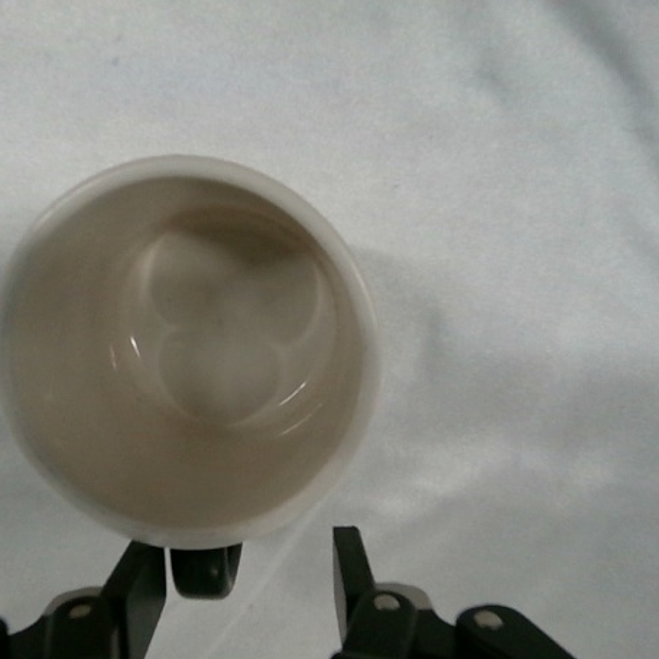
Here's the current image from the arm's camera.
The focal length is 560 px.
Q: Planning a pinch grasp on the cream-white ceramic mug: how wide is it?
[1] 61 mm [2] 135 mm [3] 13 mm [4] 28 mm
A: [2]
